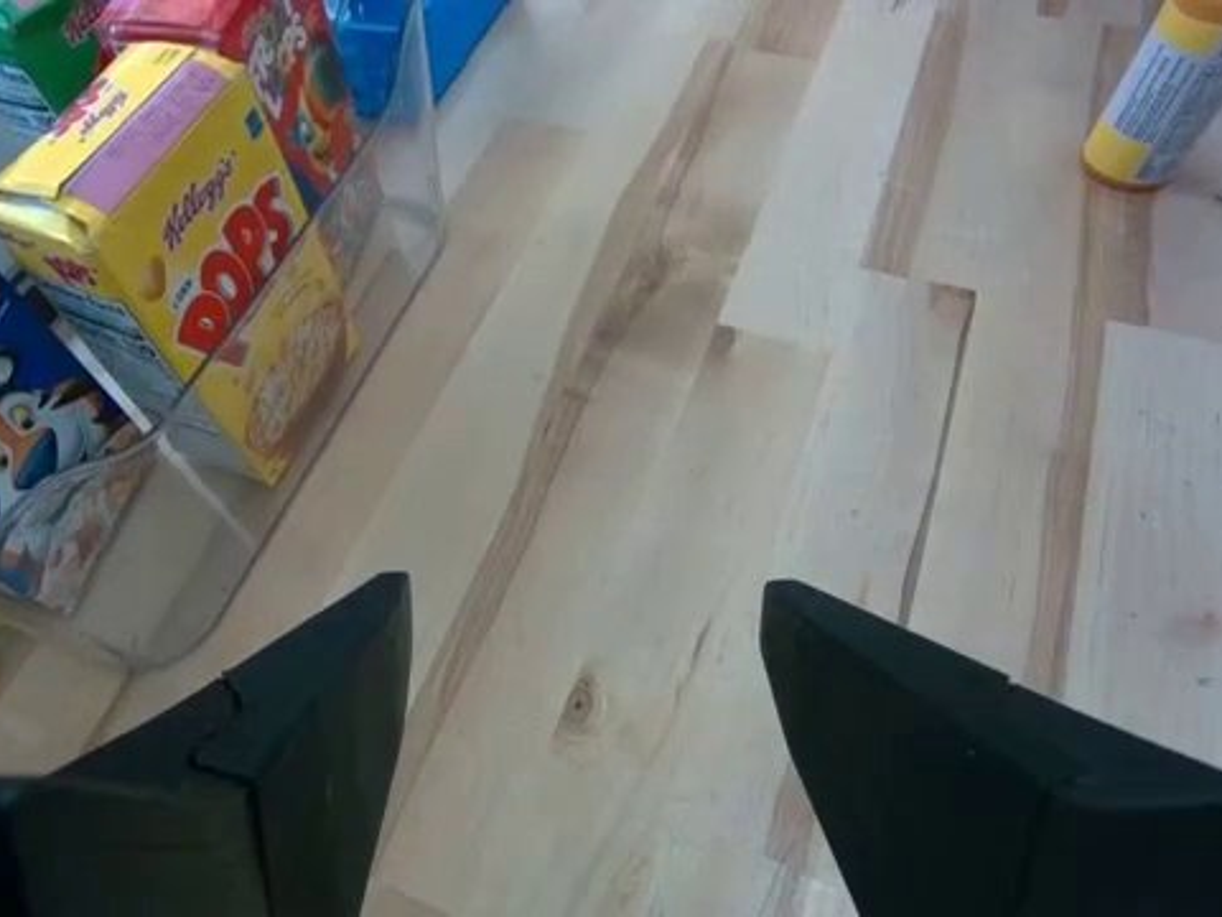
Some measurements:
Quick check: the yellow box at x=146, y=215 wider than 20 centimeters? Yes or no? No.
So how far away from us is the yellow-capped bottle in this picture (cm)? Answer in a sentence. By my estimate, the yellow-capped bottle is 28.0 centimeters from the camera.
Longest side of the yellow box at x=146, y=215 — how long (cm)? Answer in a sentence. The actual length of the yellow box at x=146, y=215 is close to 12.6 centimeters.
How long would a straight line from the yellow-capped bottle at x=1205, y=39 to the yellow box at x=146, y=215 be (cm)? Answer in a sentence. The segment joining the yellow-capped bottle at x=1205, y=39 and the yellow box at x=146, y=215 has a length of 34.8 centimeters.
